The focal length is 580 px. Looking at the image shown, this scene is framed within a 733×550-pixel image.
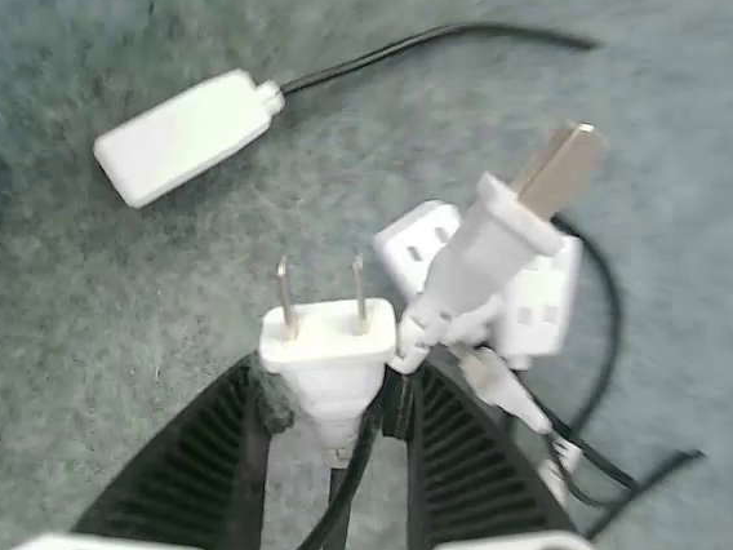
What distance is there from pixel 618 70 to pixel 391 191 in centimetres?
11.4

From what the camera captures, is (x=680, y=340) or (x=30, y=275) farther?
(x=680, y=340)

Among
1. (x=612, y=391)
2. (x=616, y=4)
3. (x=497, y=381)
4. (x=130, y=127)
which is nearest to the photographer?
(x=130, y=127)

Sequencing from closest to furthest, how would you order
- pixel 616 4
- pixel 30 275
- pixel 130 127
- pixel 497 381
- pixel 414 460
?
pixel 414 460 → pixel 130 127 → pixel 30 275 → pixel 497 381 → pixel 616 4

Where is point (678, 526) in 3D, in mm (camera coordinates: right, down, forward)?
(166, 134, 309)

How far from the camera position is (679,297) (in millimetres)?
280

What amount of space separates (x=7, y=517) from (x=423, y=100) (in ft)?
0.692

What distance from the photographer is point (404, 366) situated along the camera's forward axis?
0.378 feet

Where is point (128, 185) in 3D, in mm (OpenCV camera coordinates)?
(-68, -26, 168)

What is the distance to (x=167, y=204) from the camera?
201mm

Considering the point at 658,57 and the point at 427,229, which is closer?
the point at 427,229

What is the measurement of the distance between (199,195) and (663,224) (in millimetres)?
207

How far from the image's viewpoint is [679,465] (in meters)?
0.301

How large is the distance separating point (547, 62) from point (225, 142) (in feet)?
0.453

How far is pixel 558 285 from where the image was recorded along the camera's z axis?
9.22 inches

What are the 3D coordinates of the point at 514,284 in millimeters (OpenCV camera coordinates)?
(57, 4, 225)

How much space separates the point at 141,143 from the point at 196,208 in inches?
1.49

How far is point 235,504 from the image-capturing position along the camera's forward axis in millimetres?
88

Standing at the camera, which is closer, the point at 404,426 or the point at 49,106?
the point at 404,426

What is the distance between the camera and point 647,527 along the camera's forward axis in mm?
301

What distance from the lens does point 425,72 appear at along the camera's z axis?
22.0 cm

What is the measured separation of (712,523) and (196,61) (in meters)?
0.345

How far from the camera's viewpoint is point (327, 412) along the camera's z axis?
11.3cm
